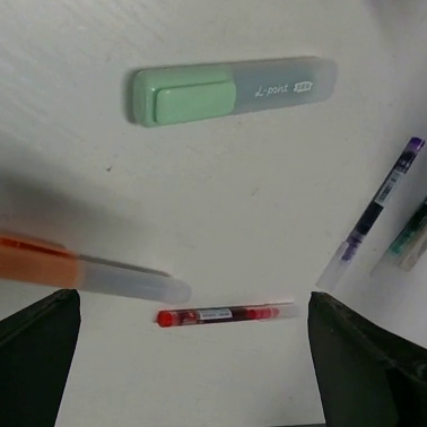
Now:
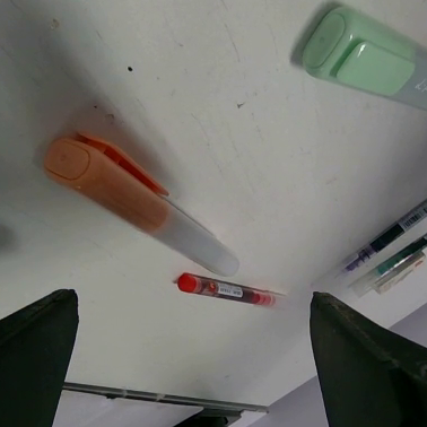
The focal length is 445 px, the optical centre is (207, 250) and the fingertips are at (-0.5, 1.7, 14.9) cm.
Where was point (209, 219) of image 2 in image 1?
[150, 261]
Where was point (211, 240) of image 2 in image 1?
[144, 277]
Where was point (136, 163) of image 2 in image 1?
[37, 241]
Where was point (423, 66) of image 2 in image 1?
[248, 78]
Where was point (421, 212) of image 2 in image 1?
[391, 183]
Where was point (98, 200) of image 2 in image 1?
[11, 277]
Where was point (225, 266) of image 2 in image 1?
[173, 295]
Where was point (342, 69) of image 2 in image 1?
[158, 114]
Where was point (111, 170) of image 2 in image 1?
[6, 253]
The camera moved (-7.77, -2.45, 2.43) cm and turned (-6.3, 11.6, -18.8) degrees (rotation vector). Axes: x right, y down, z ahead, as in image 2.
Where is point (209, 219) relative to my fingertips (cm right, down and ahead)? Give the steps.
Same point in image 1: (150, 261)
Lens distortion: small
With the camera's turn undone = (150, 261) rotated by (6.3, -11.6, 18.8) degrees = (63, 177)
Shift in x = 63 - 209 = -146 px
Pixels from centre = 63 - 207 = -144 px
Depth = (focal length * move right - pixels from centre * move ahead) / shift = (445 * (-7.77) - (-144) * 2.43) / (-146) = (-3457.65 - (-349.92)) / (-146) = -3107.73 / (-146) = 21.3 cm
Right of the camera = (x - centre x) * depth / focal length = (209 - 207) * 21.3 / 445 = 0.1 cm
Down from the camera = (y - centre y) * depth / focal length = (219 - 250) * 21.3 / 445 = -1.5 cm
Offset = (right, down, depth) - fingertips = (0.1, -1.5, 21.3) - (-0.5, 1.7, 14.9) = (0.6, -3.2, 6.4) cm
Is that point where the fingertips would close? no
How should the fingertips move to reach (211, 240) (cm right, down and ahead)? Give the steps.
Same point in image 1: (144, 277)
Lens distortion: small
With the camera's turn undone = (144, 277) rotated by (6.3, -11.6, 18.8) degrees = (52, 191)
Shift in x = 52 - 211 = -159 px
Pixels from centre = 52 - 207 = -155 px
Depth = (focal length * move right - pixels from centre * move ahead) / shift = (445 * (-7.77) - (-155) * 2.43) / (-159) = (-3457.65 - (-376.65)) / (-159) = -3081 / (-159) = 19.4 cm
Right of the camera = (x - centre x) * depth / focal length = (211 - 207) * 19.4 / 445 = 0.2 cm
Down from the camera = (y - centre y) * depth / focal length = (240 - 250) * 19.4 / 445 = -0.4 cm
Offset = (right, down, depth) - fingertips = (0.2, -0.4, 19.4) - (-0.5, 1.7, 14.9) = (0.7, -2.1, 4.5) cm
Is that point where the fingertips would close? no
